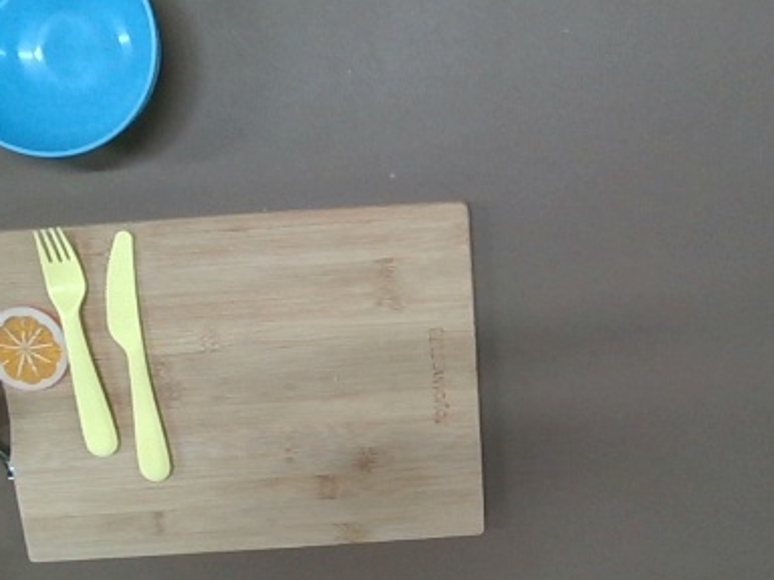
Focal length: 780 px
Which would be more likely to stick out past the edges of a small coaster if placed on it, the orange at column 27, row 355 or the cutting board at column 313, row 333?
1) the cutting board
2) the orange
1) the cutting board
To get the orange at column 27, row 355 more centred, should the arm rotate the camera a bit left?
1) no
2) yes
2) yes
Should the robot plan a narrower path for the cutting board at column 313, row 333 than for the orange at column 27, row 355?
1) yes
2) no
2) no
